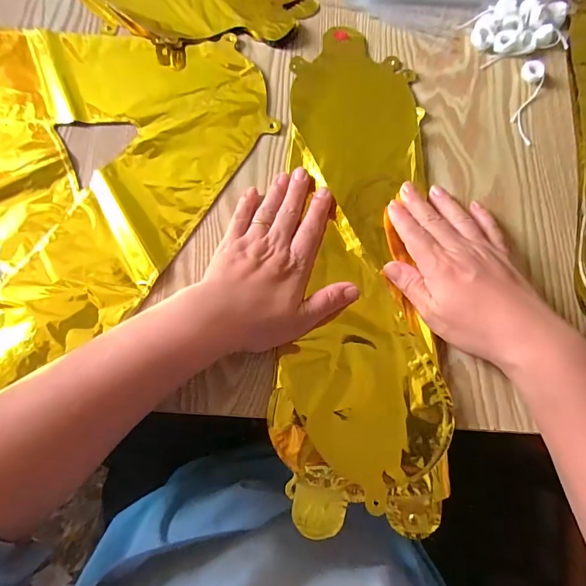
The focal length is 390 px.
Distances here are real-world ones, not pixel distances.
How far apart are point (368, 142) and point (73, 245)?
0.277 meters

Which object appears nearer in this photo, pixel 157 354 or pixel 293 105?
pixel 157 354

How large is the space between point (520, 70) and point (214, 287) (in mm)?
380

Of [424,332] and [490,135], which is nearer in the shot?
[424,332]

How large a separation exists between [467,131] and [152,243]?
311 mm

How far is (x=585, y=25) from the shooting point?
1.336ft

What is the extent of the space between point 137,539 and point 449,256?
0.383 metres

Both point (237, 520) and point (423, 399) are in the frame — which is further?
point (237, 520)

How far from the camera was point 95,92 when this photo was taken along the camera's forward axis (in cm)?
36.8

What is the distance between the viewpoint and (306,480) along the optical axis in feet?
0.938

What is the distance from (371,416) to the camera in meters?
0.293

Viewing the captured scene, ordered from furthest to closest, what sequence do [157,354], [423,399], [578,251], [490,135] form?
[490,135], [578,251], [423,399], [157,354]

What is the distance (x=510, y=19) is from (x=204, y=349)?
1.480ft

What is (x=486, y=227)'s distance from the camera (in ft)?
1.035

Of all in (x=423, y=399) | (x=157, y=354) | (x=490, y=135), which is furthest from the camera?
(x=490, y=135)

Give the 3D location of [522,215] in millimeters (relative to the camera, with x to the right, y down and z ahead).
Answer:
(207, -70, 350)

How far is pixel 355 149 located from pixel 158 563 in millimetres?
370

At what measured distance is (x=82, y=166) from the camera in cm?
35.0

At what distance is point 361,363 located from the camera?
0.305 m

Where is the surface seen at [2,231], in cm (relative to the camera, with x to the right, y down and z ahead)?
(-24.4, -5.2, 32.5)

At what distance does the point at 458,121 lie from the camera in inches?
14.80

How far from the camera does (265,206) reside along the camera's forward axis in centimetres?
32.8

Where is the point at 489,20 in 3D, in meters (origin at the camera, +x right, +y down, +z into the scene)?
(0.204, -0.284, 0.402)
